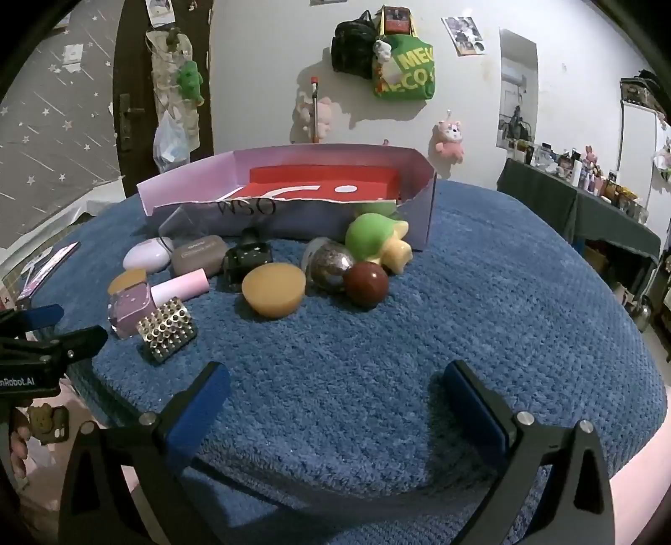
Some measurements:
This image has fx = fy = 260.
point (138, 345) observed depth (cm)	12
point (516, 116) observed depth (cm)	101
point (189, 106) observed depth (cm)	92
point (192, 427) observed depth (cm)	7
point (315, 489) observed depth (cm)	7
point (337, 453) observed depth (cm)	8
